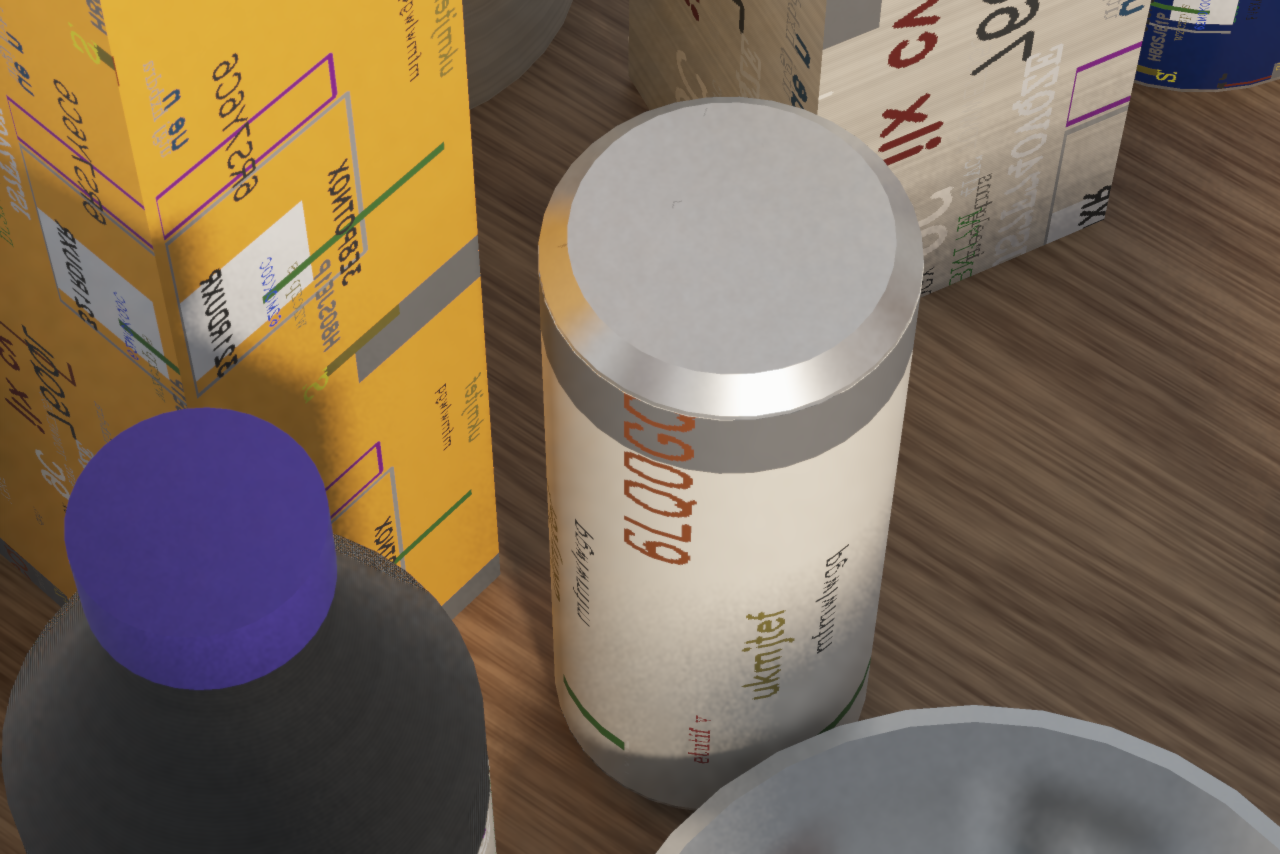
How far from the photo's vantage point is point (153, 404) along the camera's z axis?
0.47 m

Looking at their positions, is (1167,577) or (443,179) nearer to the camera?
(443,179)

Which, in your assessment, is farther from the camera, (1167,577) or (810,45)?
(1167,577)

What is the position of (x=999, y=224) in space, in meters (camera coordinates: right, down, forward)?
(0.065, -0.036, 0.604)

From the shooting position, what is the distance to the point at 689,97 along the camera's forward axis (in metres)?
0.61

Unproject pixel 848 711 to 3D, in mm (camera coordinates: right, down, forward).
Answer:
(34, 47, 550)

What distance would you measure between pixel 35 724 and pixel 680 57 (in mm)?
229

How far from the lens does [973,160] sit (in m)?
0.58

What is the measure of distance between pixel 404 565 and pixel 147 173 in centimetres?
14.8

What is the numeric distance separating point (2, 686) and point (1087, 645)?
186 mm

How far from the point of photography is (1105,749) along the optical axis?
1.750ft

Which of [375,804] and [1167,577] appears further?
[1167,577]

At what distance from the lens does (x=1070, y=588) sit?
0.58 m

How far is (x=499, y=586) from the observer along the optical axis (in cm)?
58.2

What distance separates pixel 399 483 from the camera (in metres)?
0.53

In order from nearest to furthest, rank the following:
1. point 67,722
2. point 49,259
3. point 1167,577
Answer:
point 67,722, point 49,259, point 1167,577

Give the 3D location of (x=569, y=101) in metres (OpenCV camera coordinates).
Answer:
(-0.013, -0.062, 0.636)

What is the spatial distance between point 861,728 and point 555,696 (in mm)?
62

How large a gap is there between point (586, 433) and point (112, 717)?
96mm

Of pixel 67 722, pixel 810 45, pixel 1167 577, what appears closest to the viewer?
pixel 67 722

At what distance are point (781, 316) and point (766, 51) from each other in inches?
4.55

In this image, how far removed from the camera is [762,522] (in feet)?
1.55

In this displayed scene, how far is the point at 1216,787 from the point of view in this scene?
0.53 metres
